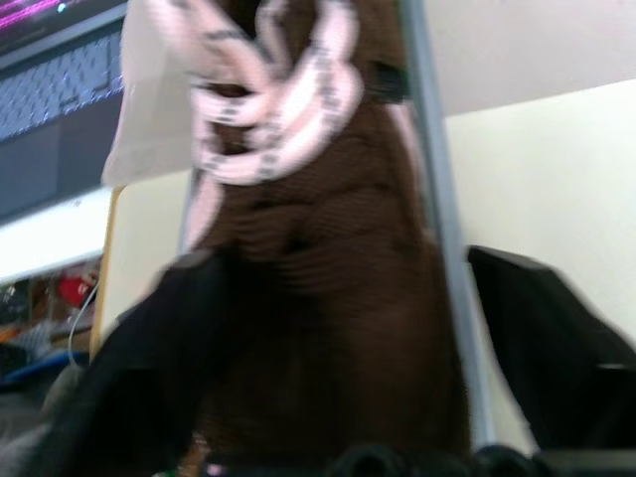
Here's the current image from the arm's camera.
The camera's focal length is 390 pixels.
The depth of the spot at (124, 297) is 194 mm.
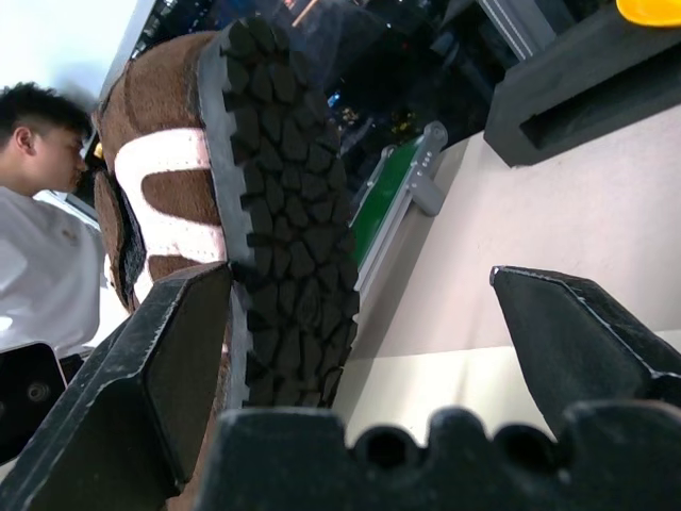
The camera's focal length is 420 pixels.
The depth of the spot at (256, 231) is 104 mm.
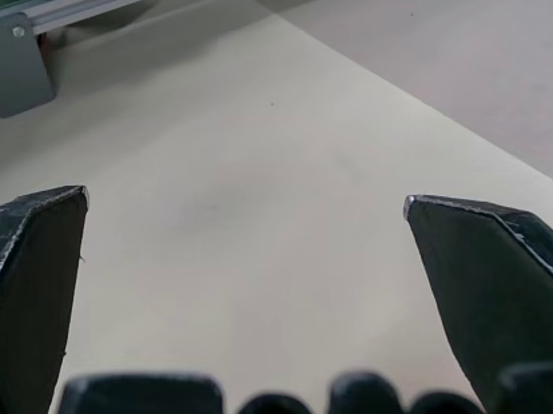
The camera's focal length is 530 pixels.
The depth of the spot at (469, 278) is 88 mm.
